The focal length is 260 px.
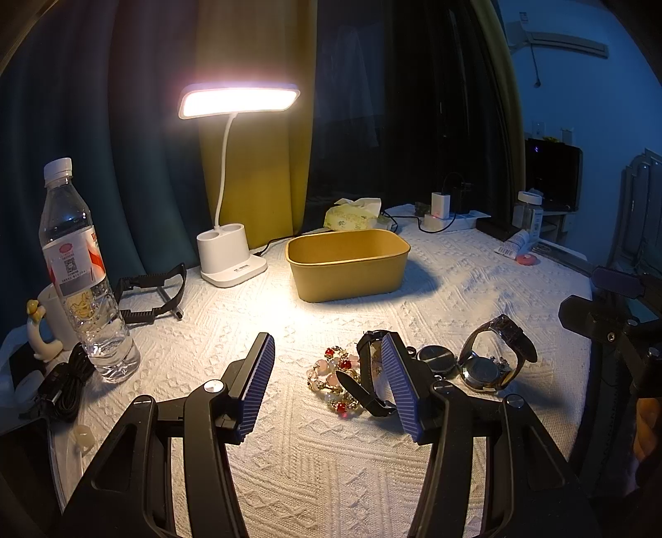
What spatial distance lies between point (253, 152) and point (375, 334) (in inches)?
15.46

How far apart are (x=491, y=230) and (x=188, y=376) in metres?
0.628

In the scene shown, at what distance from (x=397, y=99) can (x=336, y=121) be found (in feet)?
1.415

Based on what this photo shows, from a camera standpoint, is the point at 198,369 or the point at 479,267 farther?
the point at 479,267

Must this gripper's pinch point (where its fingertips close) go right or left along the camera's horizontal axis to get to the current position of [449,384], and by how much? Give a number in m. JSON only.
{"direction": "right", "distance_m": 0.043}

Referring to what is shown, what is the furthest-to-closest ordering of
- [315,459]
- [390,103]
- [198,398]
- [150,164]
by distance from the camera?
1. [390,103]
2. [150,164]
3. [315,459]
4. [198,398]

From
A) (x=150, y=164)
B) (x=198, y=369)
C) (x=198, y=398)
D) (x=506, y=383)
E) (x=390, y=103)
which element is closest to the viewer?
(x=198, y=398)

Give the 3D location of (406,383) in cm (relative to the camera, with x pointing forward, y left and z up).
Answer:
(8.0, -2.8, -3.9)

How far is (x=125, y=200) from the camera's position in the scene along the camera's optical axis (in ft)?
1.058

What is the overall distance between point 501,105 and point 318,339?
1.157 metres

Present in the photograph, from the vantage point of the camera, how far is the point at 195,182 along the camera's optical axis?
412 mm

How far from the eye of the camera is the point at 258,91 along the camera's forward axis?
9.23 inches

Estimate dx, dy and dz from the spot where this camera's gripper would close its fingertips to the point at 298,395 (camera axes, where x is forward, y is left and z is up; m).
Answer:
(0.063, 0.024, -0.068)

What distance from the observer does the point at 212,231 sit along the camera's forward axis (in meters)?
0.406

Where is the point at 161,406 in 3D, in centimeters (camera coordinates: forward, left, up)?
(6.7, 5.9, -4.8)

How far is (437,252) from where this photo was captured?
445 millimetres

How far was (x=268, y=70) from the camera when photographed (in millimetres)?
347

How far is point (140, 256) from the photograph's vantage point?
0.379m

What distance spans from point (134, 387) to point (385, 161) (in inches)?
36.81

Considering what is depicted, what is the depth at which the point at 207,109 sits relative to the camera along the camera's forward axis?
21.8 cm

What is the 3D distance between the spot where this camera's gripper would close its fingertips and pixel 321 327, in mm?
151

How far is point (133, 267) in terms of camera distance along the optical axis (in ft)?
1.196

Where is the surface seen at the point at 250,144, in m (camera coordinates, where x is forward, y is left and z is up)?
(0.413, 0.143, 0.233)

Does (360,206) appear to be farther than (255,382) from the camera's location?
Yes

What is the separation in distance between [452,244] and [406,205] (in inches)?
13.47

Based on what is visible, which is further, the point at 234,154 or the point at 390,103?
the point at 390,103

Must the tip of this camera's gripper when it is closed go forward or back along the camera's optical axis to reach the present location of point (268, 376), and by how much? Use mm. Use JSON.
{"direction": "back", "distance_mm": 30}
